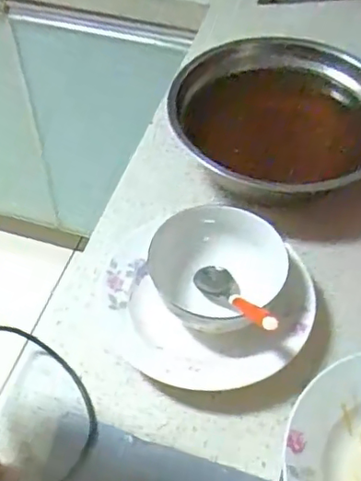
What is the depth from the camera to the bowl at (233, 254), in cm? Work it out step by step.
Opposite edges: (147, 268), (289, 268)
Actual span across the view ≈ 13.4 cm
Apparent span = 289 − 147 = 142 px
Focal length ≈ 570 px
Depth = focal length × actual span ÷ apparent span = 570 × 13.4 ÷ 142 = 53.8 cm
